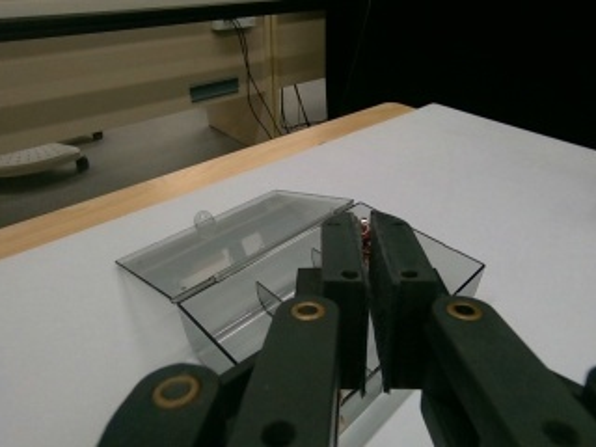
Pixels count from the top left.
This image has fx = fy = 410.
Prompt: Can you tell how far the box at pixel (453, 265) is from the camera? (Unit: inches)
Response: 12 inches

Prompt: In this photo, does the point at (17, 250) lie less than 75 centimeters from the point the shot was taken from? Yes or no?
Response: yes

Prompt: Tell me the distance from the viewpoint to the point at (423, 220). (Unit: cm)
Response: 41 centimeters

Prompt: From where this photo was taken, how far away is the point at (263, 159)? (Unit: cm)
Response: 57 centimeters

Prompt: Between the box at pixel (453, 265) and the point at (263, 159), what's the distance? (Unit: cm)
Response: 34 centimeters

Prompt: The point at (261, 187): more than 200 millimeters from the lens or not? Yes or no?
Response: yes

